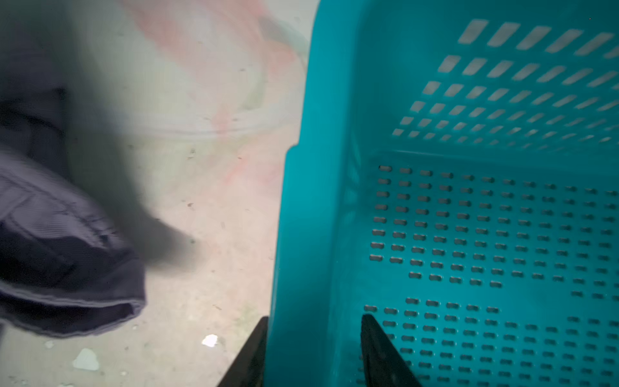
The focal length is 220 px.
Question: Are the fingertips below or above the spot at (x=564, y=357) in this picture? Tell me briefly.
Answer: The fingertips appear above the spot at (x=564, y=357) in the picture.

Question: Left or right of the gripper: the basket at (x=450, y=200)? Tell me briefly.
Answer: Easy: right.

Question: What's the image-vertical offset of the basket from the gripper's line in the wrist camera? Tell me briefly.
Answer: Around 1.8 cm up, I think.

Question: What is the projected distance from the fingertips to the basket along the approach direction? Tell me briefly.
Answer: Looks like 7.4 cm.

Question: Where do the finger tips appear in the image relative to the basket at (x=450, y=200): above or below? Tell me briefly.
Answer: In the image, the finger tips are below the basket at (x=450, y=200).

